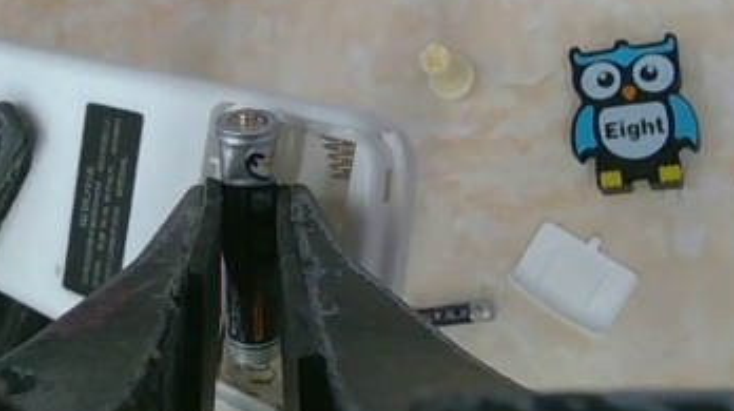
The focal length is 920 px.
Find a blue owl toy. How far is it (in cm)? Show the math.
Pixel: (638, 119)
Opposite edges: (623, 42), (641, 180)
Apparent size = sqrt((641 - 623)^2 + (180 - 42)^2) = 139 px
Real size: about 6.5 cm
Depth = focal length * real size / apparent size = 920 * 6.5 / 139 = 43.0 cm
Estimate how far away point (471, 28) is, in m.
0.479
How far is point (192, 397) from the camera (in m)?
0.096
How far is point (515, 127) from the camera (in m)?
0.453
